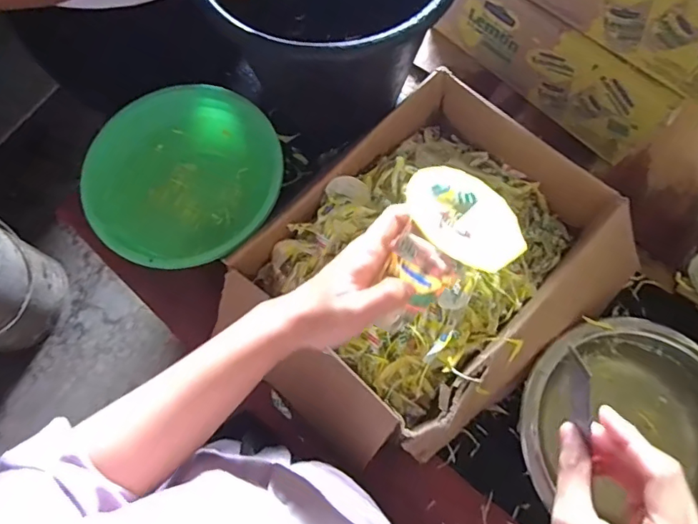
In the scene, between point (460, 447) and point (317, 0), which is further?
point (317, 0)

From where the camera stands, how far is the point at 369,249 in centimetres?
33.2

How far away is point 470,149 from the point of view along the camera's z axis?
64.4 centimetres

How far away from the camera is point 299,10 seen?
0.696 metres

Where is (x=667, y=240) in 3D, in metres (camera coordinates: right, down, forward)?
(0.395, -0.030, 0.627)

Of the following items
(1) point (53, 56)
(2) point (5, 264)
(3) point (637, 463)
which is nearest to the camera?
(3) point (637, 463)

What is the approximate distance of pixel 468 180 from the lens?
326 millimetres

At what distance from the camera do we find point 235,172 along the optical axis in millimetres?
633

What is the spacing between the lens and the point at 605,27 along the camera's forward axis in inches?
21.36

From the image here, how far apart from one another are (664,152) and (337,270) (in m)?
0.590

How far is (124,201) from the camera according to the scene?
60.3cm

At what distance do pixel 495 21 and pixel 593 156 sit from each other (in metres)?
0.224

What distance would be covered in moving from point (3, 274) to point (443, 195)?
1.052 meters

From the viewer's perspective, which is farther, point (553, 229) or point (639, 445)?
point (553, 229)

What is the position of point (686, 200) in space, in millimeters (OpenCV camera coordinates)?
(435, -82, 648)

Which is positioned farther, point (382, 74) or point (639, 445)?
point (382, 74)

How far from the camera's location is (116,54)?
124.2cm

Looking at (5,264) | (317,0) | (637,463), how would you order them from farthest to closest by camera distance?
(5,264)
(317,0)
(637,463)

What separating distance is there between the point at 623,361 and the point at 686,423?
0.090 metres

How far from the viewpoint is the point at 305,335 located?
13.12 inches

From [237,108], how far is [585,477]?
1.748 ft

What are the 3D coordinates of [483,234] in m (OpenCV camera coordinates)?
(0.082, -0.018, 0.308)
